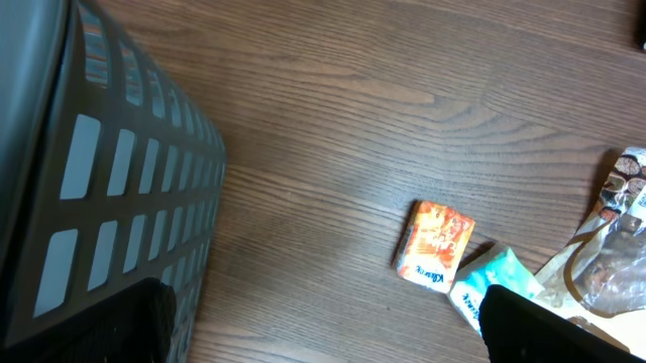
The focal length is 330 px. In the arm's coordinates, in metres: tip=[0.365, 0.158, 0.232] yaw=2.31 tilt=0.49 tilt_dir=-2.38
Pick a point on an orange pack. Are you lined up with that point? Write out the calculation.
Orange pack: at (434, 242)
Going straight down, the gripper lands at: (326, 224)
Error right in the image ~ 0.100 m
Error up in the image ~ -0.013 m
Image right, in the arm's axes = (cos(yaw), sin(yaw)) = (cos(2.31), sin(2.31)) = (-0.674, 0.739)
Image up, in the arm's axes = (-sin(yaw), cos(yaw)) = (-0.739, -0.674)
Move = error right * image right + error up * image up = 0.100 * (-0.674, 0.739) + (-0.013) * (-0.739, -0.674) = (-0.058, 0.083) m
Target = tip + move = (0.365, 0.158) + (-0.058, 0.083) = (0.307, 0.241) m
Length of the move = sqrt((-0.058)**2 + 0.083**2) = 0.101 m
Lined up (within 0.02 m)? 0.101 >= 0.02, so no
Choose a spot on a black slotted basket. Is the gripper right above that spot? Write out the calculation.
Black slotted basket: at (131, 242)
Going straight down, the gripper lands at: (326, 224)
Error right in the image ~ -0.087 m
Error up in the image ~ 0.009 m (measured in the arm's xy plane; from this camera angle, the point appears below the landing spot)
Image right, in the arm's axes = (cos(yaw), sin(yaw)) = (cos(2.31), sin(2.31)) = (-0.674, 0.739)
Image up, in the arm's axes = (-sin(yaw), cos(yaw)) = (-0.739, -0.674)
Move = error right * image right + error up * image up = -0.087 * (-0.674, 0.739) + 0.009 * (-0.739, -0.674) = (0.052, -0.070) m
Target = tip + move = (0.365, 0.158) + (0.052, -0.070) = (0.417, 0.088) m
Length of the move = sqrt(0.052**2 + (-0.070)**2) = 0.087 m
Lined up (within 0.02 m)? 0.087 >= 0.02, so no
